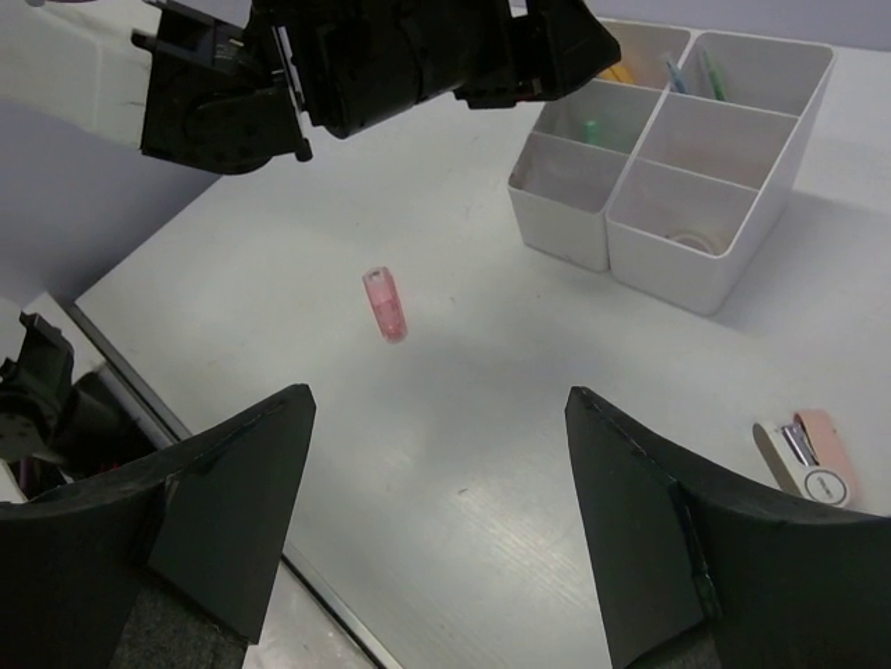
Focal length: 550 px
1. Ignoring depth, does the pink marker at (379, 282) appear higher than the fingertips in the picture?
Yes.
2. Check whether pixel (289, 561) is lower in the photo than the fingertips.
Yes.
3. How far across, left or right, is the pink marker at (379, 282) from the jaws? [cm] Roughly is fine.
Approximately 7 centimetres left.
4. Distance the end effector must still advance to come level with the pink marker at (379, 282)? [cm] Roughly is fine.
29 centimetres from the fingertips.
